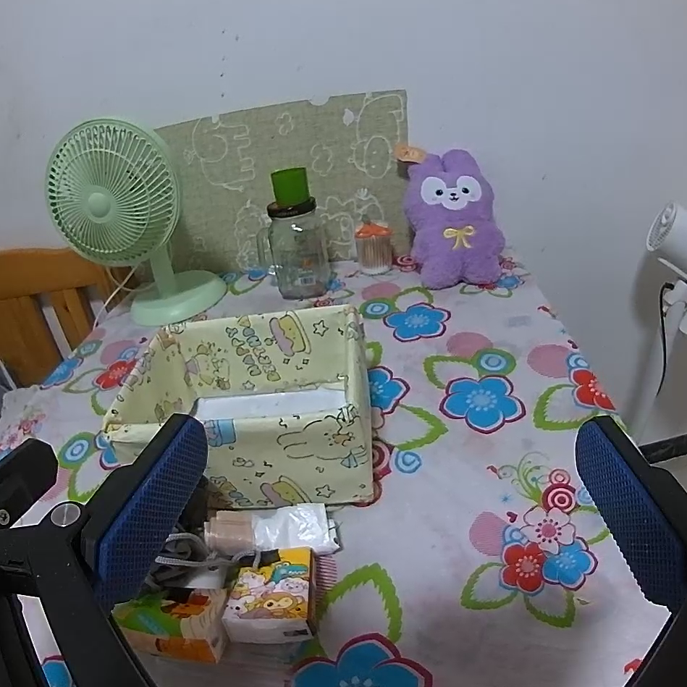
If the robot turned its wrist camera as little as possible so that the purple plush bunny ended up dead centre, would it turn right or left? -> right
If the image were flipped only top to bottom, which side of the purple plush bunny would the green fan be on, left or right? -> left
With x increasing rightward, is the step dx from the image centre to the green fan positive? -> no
